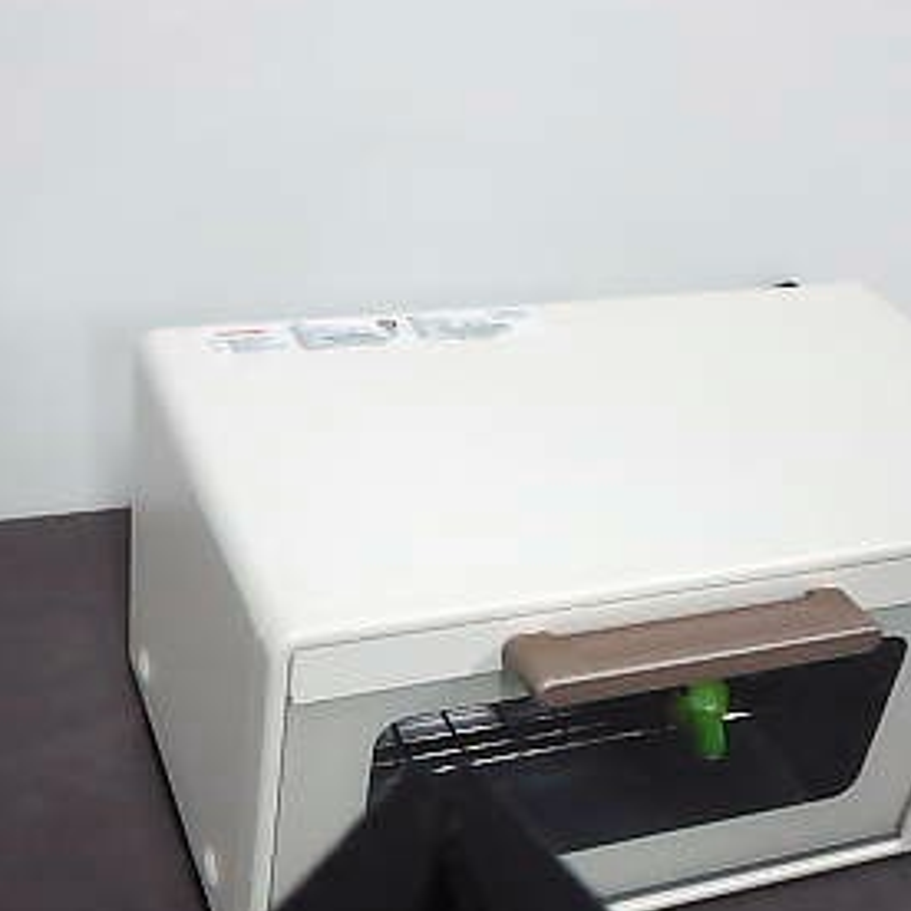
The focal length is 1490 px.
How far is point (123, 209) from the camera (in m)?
0.772
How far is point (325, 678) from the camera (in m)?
0.480
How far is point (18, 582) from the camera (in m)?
0.805
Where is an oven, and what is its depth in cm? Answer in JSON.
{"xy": [628, 582], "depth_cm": 50.9}
